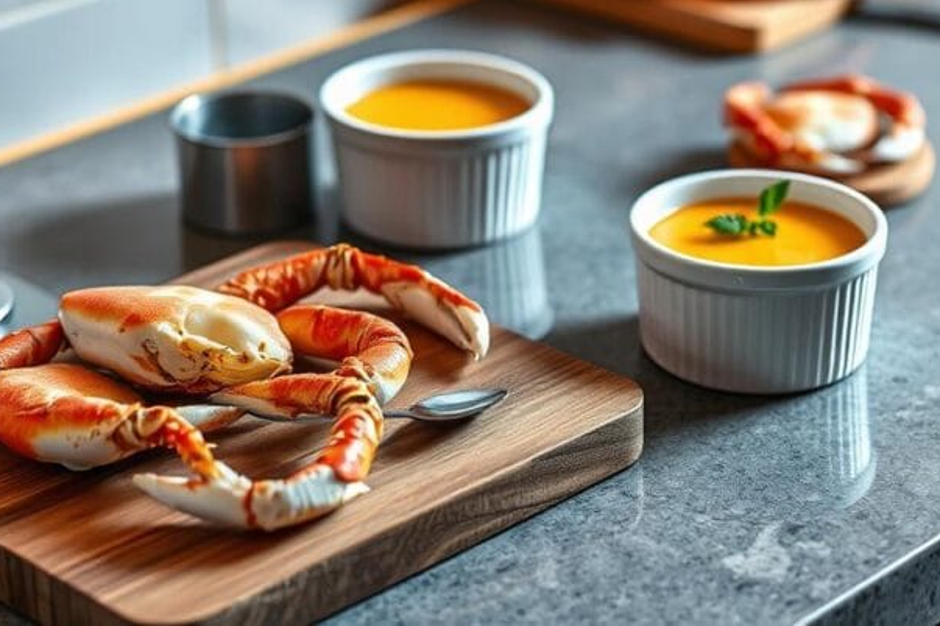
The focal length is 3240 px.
Query: For a 0.5 feet opening, is the stainless steel cup narrow enough?
Result: yep
Query: Need depth of the stainless steel cup from the camera. No need to be exact.
Result: 5 feet
Query: Before the grasp: does the ridged white ramekin at (755, 301) fit within a 0.52 feet grip aperture?
Result: yep
